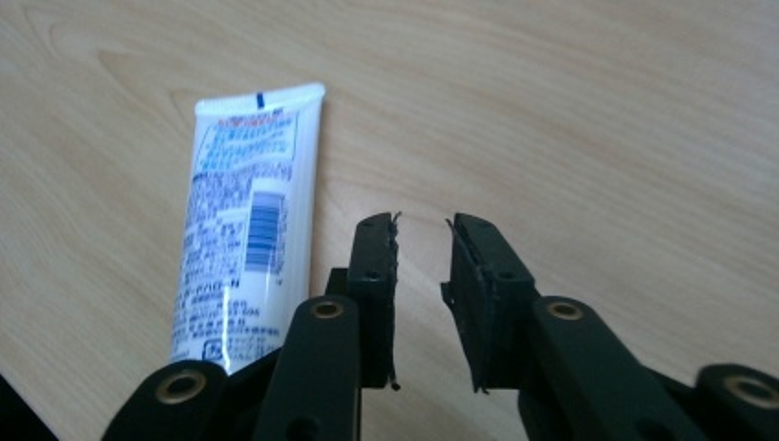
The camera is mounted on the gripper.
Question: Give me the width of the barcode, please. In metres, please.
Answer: 0.011

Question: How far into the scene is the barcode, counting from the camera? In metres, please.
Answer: 0.140

